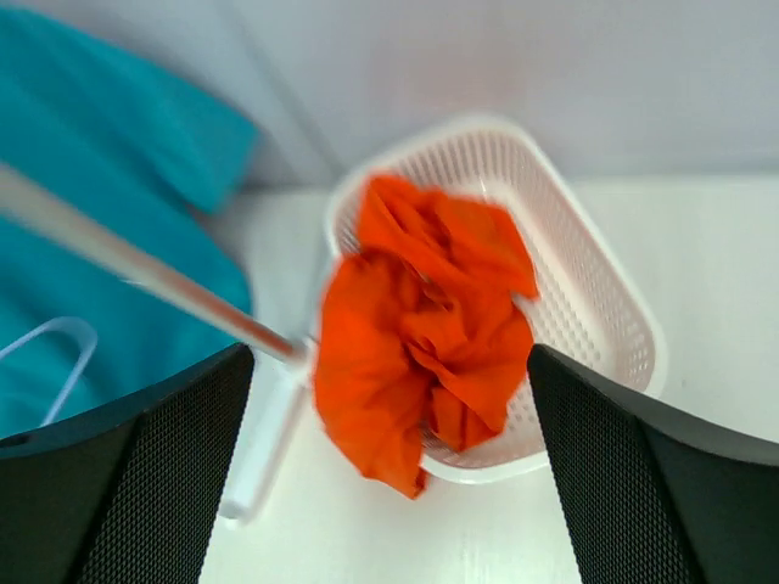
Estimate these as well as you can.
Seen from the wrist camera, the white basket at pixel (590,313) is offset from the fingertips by 20.1 centimeters to the right.
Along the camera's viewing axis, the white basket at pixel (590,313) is 48.4 centimeters out.
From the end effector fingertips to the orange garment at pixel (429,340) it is 29.0 centimeters.
